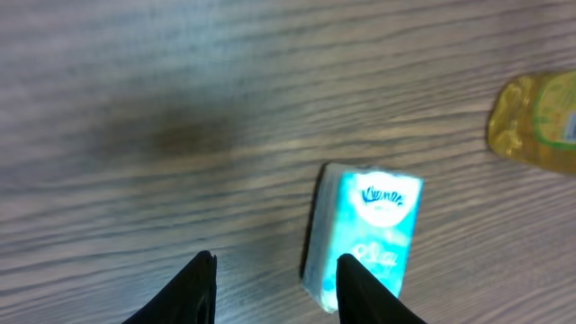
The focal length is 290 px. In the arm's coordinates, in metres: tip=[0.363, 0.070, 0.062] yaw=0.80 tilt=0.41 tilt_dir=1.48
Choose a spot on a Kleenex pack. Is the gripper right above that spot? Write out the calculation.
Kleenex pack: pixel (366, 197)
Spot straight below the gripper: (246, 206)
Gap right in the image: about 0.055 m
Gap up in the image: about 0.008 m
Image right, in the arm's axes = (cos(yaw), sin(yaw)) = (cos(0.80), sin(0.80)) = (0.697, 0.717)
Image up, in the arm's axes = (-sin(yaw), cos(yaw)) = (-0.717, 0.697)
Move = gap right * image right + gap up * image up = 0.055 * (0.697, 0.717) + 0.008 * (-0.717, 0.697) = (0.033, 0.045) m
New position = tip + move = (0.363, 0.070) + (0.033, 0.045) = (0.396, 0.115) m
Distance to move = sqrt(0.033^2 + 0.045^2) = 0.056 m
Lined up (within 0.02 m)? 0.056 >= 0.02, so no
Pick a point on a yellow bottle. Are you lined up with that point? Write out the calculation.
Yellow bottle: pixel (533, 120)
Spot straight below the gripper: (246, 206)
Gap right in the image: about 0.166 m
Gap up in the image: about 0.046 m
Image right, in the arm's axes = (cos(yaw), sin(yaw)) = (cos(0.80), sin(0.80)) = (0.697, 0.717)
Image up, in the arm's axes = (-sin(yaw), cos(yaw)) = (-0.717, 0.697)
Move = gap right * image right + gap up * image up = 0.166 * (0.697, 0.717) + 0.046 * (-0.717, 0.697) = (0.083, 0.151) m
New position = tip + move = (0.363, 0.070) + (0.083, 0.151) = (0.446, 0.221) m
Distance to move = sqrt(0.083^2 + 0.151^2) = 0.172 m
Lined up (within 0.02 m)? 0.172 >= 0.02, so no
